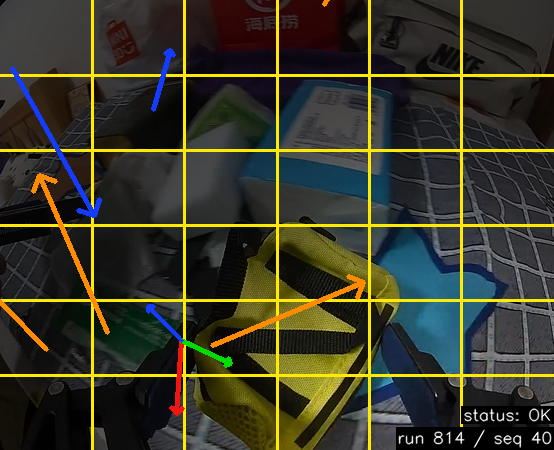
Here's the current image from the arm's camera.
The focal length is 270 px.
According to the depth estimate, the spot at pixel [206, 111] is 193 mm from the camera.
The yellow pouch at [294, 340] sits 99 mm from the camera.
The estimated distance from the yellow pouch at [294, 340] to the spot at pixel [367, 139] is 136 mm.
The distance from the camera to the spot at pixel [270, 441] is 72 mm.
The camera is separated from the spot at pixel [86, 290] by 174 mm.
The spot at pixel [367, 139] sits 166 mm from the camera.
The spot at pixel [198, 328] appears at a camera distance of 103 mm.
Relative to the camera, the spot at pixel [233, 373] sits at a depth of 93 mm.
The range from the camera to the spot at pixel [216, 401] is 87 mm.
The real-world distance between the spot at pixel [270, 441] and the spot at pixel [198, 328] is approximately 55 mm.
